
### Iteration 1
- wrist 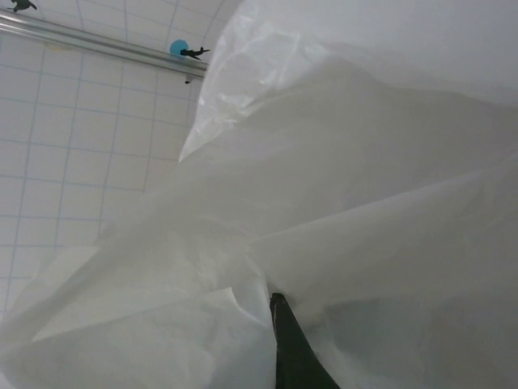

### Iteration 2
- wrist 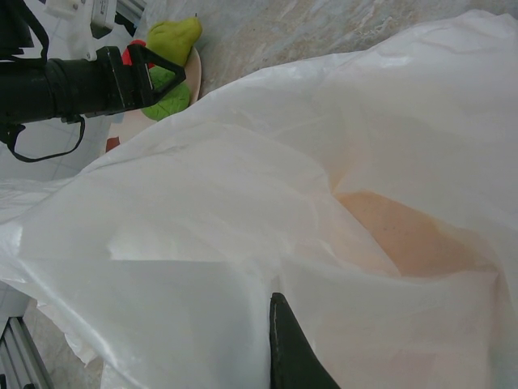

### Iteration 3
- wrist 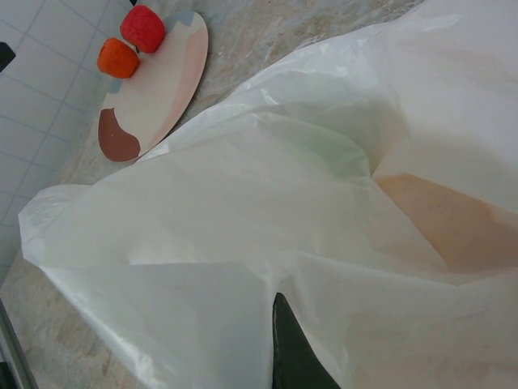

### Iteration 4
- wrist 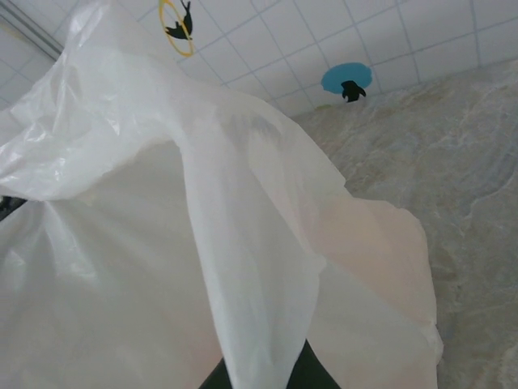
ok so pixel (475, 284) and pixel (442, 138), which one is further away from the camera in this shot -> Pixel (442, 138), it's more distant.
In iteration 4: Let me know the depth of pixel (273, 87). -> About 60.5 cm.
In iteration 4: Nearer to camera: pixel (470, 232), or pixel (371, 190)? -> That would be pixel (470, 232).
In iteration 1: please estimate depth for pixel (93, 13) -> The depth is 64.9 cm.
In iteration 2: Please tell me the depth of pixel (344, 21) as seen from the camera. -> 31.0 cm, roughly.
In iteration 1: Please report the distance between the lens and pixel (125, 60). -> The camera is 76.2 cm from pixel (125, 60).
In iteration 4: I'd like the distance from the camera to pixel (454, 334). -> 27.1 cm or so.
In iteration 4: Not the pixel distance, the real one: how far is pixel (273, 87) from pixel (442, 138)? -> It's about 32.5 cm.
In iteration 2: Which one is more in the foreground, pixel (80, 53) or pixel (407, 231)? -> Pixel (407, 231).
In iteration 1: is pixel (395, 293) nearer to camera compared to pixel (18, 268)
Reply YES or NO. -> YES
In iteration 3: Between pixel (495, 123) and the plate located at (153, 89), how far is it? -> I get 42.8 cm.
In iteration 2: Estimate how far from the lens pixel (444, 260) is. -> I'd estimate 19.8 cm.
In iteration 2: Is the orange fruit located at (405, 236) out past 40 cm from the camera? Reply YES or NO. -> NO
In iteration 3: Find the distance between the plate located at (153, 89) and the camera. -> I'd say 47.0 cm.
